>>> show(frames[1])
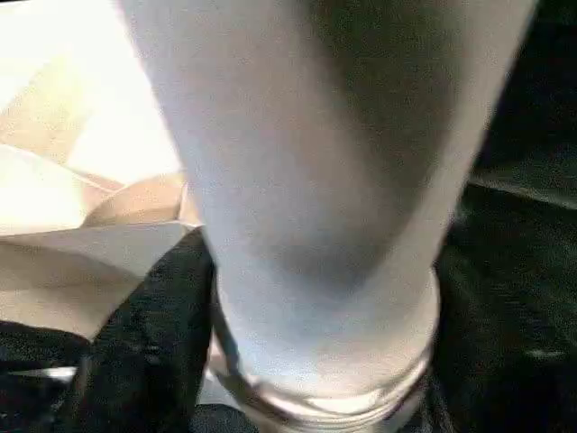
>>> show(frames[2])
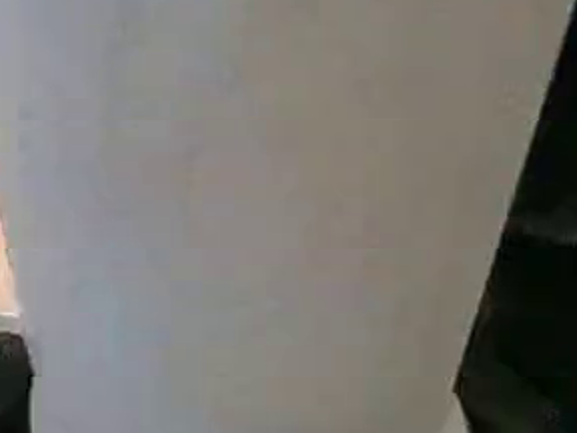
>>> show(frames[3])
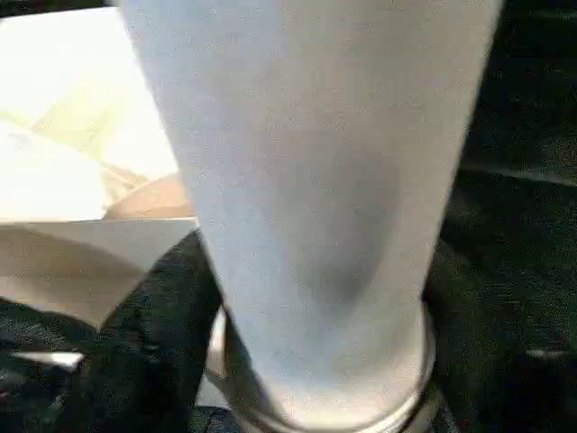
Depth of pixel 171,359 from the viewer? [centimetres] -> 6.8 centimetres
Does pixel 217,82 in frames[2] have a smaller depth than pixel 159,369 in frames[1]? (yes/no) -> Yes
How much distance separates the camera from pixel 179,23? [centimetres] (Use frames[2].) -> 4.3 centimetres
